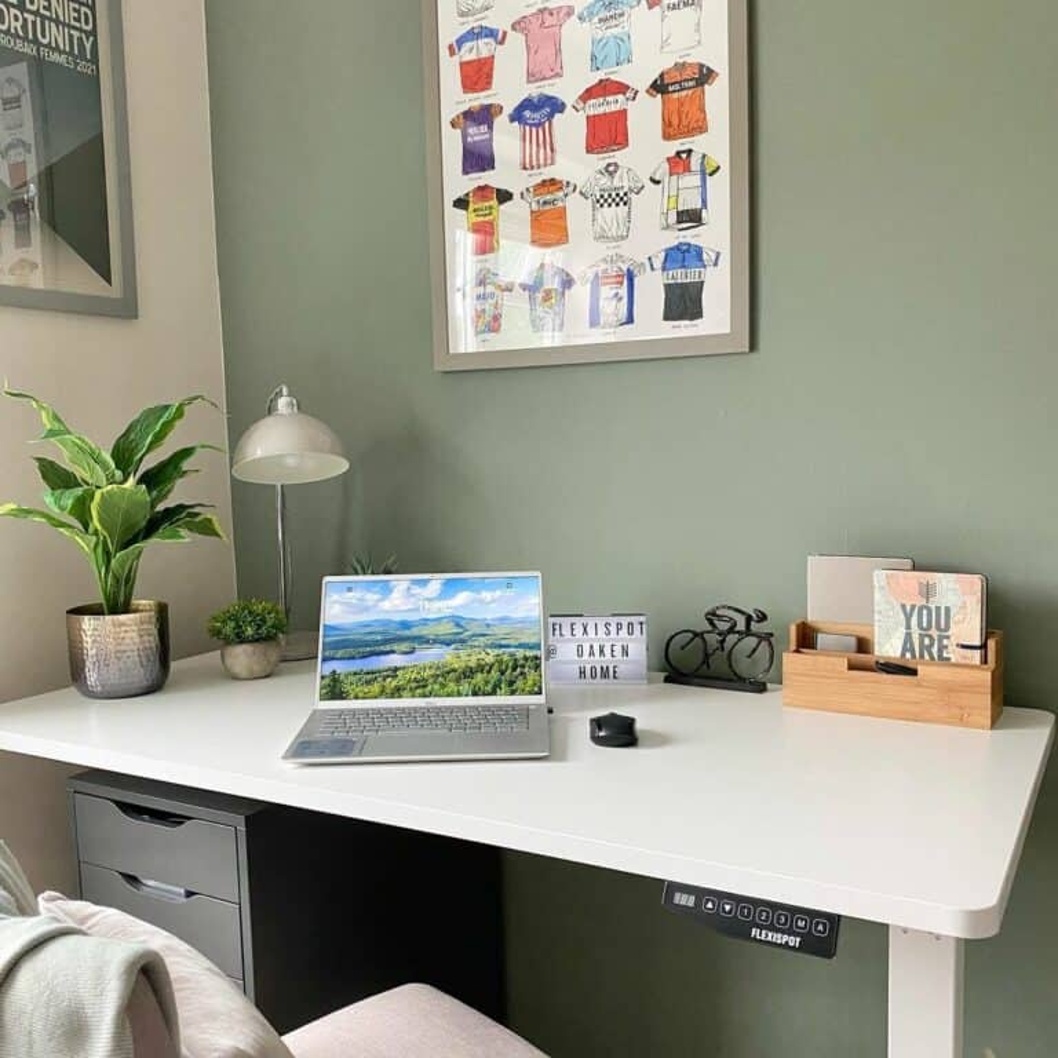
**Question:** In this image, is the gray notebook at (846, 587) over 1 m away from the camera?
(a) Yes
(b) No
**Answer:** a

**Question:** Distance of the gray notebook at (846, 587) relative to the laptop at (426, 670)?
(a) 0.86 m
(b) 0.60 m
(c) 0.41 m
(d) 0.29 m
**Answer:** b

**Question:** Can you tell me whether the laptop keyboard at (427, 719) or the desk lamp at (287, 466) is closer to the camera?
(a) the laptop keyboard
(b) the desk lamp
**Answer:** a

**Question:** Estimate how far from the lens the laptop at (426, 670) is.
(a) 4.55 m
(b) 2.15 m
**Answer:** b

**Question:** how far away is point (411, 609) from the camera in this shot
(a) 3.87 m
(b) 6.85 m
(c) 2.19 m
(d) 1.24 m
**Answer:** c

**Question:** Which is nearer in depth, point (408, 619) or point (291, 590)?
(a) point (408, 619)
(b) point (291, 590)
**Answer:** a

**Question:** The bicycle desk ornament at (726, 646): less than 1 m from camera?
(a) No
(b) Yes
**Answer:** a

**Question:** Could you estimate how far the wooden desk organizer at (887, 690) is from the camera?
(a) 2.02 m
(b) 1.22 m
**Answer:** a

